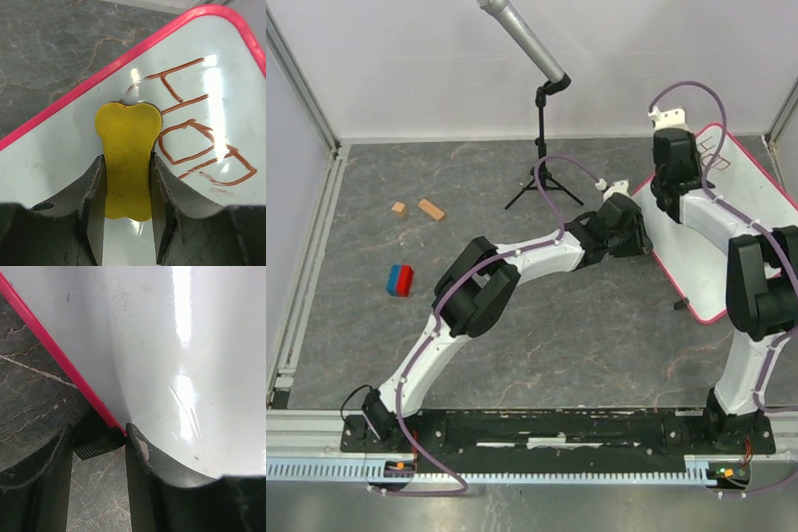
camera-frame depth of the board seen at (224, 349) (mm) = 167
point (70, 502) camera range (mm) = 159
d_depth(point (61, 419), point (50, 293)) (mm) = 23
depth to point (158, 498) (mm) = 63
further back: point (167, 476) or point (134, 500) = point (134, 500)
